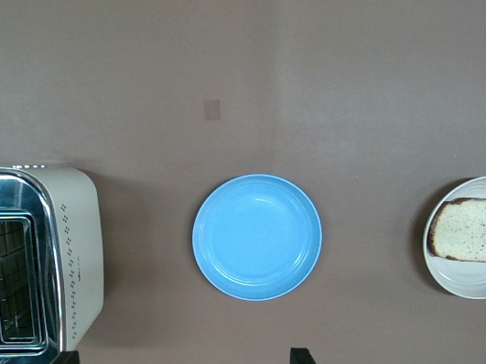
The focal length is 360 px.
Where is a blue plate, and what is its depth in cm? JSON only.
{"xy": [256, 230], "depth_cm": 55.8}
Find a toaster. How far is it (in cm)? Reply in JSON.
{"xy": [30, 215], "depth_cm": 37.2}
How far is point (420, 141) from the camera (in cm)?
54.6
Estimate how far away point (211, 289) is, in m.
0.580
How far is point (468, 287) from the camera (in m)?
0.569
